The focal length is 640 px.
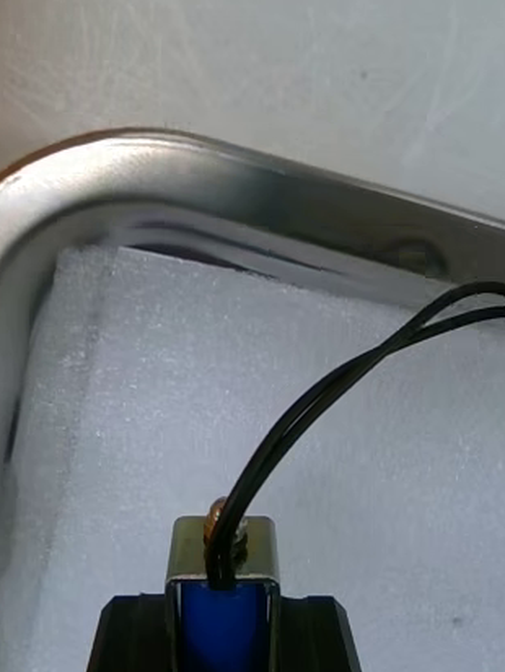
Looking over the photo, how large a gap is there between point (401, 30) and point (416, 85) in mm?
11

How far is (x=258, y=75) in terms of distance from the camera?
12.5 centimetres

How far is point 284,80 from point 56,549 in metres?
0.112

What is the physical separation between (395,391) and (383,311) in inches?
0.70

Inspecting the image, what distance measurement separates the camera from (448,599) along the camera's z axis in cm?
15.2

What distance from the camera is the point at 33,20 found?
0.395 ft

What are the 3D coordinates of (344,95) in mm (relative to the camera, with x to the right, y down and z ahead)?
(18, -48, 127)

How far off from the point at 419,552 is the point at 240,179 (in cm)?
9.7

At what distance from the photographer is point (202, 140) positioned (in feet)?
0.326

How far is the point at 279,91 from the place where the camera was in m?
0.126

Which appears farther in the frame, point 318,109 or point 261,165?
point 318,109

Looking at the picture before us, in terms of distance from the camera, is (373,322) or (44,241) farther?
(373,322)

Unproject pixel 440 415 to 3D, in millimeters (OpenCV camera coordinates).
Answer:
(41, 17, 141)

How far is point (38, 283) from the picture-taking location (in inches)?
4.52

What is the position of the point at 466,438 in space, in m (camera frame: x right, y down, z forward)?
(0.047, 0.022, 0.143)

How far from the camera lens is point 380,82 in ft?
0.417

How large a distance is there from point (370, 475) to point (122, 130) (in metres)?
0.090

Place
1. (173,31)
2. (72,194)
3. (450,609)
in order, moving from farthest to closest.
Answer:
1. (450,609)
2. (173,31)
3. (72,194)

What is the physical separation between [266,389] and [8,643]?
85 mm

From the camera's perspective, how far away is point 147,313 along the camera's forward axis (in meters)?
0.132

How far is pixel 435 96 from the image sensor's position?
0.128 m

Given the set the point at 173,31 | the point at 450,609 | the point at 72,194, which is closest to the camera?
the point at 72,194

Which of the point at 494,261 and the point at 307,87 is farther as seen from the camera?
the point at 307,87
